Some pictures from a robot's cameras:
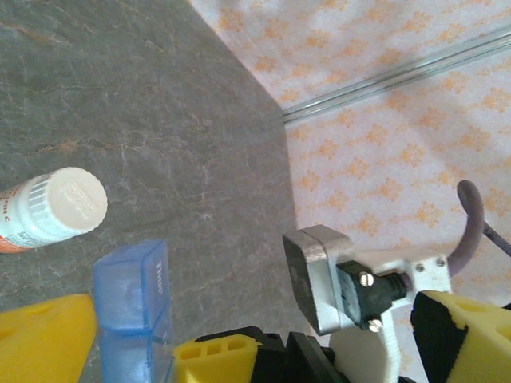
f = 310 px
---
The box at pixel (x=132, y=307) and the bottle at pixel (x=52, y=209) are 4 inches apart.
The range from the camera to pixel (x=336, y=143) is 32 inches.
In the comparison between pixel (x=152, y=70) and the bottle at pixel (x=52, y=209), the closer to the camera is the bottle at pixel (x=52, y=209).
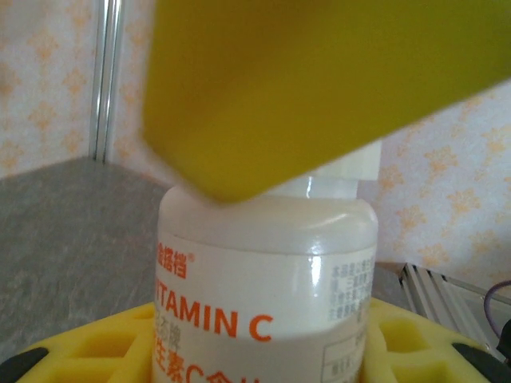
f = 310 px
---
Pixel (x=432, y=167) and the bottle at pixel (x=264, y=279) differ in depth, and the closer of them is the bottle at pixel (x=264, y=279).
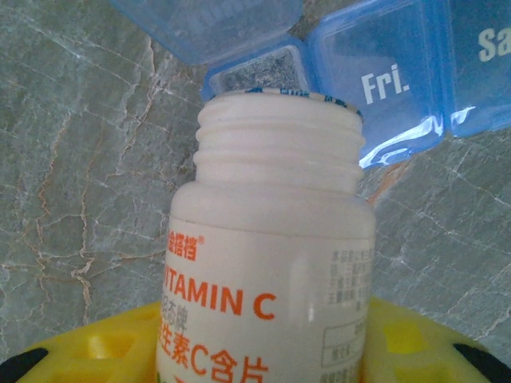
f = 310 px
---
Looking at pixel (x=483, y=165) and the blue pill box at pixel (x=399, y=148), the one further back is pixel (x=483, y=165).
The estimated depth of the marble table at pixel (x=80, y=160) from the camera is 4 inches.
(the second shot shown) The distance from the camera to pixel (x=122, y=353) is 3 inches.
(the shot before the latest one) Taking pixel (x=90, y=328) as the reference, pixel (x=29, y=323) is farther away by 9 inches.
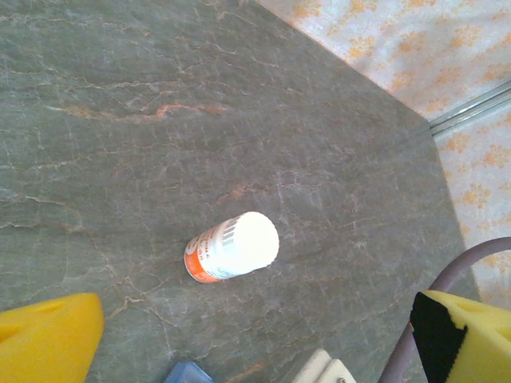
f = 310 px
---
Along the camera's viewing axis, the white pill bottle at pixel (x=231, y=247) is 9 inches out.
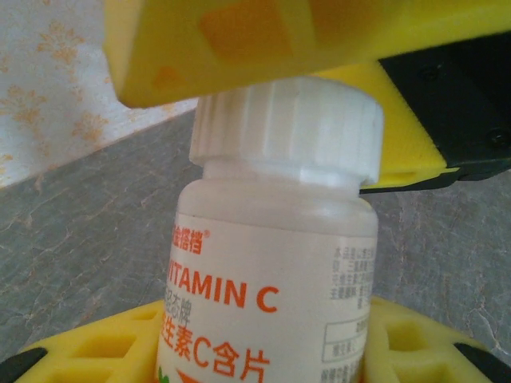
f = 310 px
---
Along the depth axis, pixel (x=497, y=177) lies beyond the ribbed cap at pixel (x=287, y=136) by 18 inches.
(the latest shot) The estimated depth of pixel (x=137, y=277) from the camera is 13 inches.
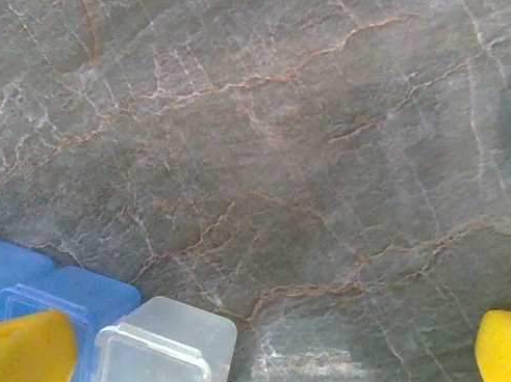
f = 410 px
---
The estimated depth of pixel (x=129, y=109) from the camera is 4 inches.
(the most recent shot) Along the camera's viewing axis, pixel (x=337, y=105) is 4 inches out.
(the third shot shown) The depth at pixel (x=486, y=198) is 4 inches.
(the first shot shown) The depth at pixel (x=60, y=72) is 11 inches.
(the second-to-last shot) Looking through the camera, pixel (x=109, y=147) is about 20 inches away.
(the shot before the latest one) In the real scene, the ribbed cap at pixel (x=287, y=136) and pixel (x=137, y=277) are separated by 13 inches, point to point.
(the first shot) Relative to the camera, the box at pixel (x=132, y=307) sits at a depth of 4 inches.
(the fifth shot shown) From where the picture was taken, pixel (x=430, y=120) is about 3 inches away.
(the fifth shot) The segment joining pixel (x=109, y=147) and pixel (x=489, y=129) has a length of 21 inches.
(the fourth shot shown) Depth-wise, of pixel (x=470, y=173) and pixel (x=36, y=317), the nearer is pixel (x=36, y=317).
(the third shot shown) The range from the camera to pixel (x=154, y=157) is 4 inches.
